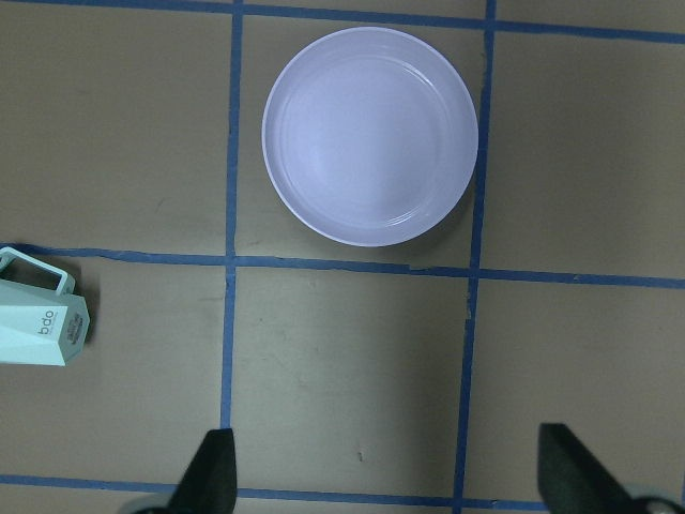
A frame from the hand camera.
Would the cup remain out ahead of the end effector after it moves 13 cm forward?
Yes
By how much, and which way, is the cup off to the side of the gripper, in cm?
Probably 28.0 cm left.
How far is the plate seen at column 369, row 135 from the end of the gripper fingers, in cm?
36.5 cm.
